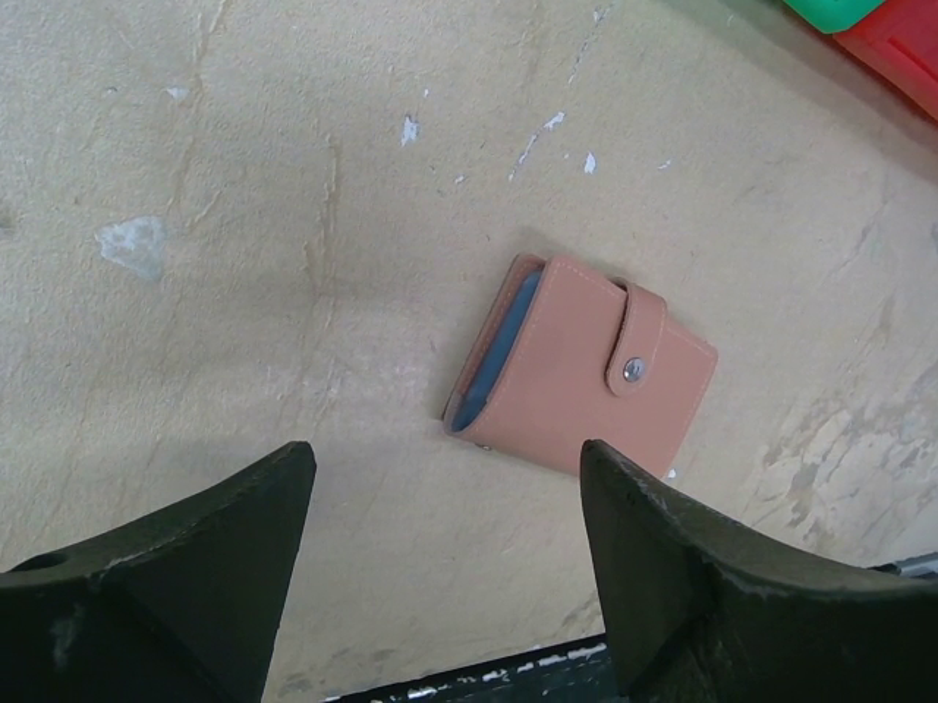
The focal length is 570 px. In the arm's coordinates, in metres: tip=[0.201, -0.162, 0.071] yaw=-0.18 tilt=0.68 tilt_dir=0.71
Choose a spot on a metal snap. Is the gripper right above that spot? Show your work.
Metal snap: pixel (633, 372)
Going straight down, the gripper lands at: (373, 379)
Gap right in the image: about 0.093 m
Gap up in the image: about -0.004 m
Image right, in the arm's axes = (cos(yaw), sin(yaw)) = (cos(-0.18), sin(-0.18)) = (0.984, -0.179)
Image up, in the arm's axes = (-sin(yaw), cos(yaw)) = (0.179, 0.984)
Move = gap right * image right + gap up * image up = 0.093 * (0.984, -0.179) + (-0.004) * (0.179, 0.984) = (0.091, -0.021) m
Goal = tip + move = (0.201, -0.162) + (0.091, -0.021) = (0.292, -0.183) m
Length of the move = sqrt(0.091^2 + (-0.021)^2) = 0.093 m
Lined up (within 0.02 m)? 0.093 >= 0.02, so no
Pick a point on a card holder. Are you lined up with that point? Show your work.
Card holder: pixel (601, 365)
Going straight down, the gripper lands at: (373, 379)
Gap right in the image: about 0.081 m
Gap up in the image: about 0.000 m
Image right, in the arm's axes = (cos(yaw), sin(yaw)) = (cos(-0.18), sin(-0.18)) = (0.984, -0.179)
Image up, in the arm's axes = (-sin(yaw), cos(yaw)) = (0.179, 0.984)
Move = gap right * image right + gap up * image up = 0.081 * (0.984, -0.179) + 0.000 * (0.179, 0.984) = (0.080, -0.014) m
Goal = tip + move = (0.201, -0.162) + (0.080, -0.014) = (0.281, -0.176) m
Length of the move = sqrt(0.080^2 + (-0.014)^2) = 0.081 m
Lined up (within 0.02 m)? 0.081 >= 0.02, so no
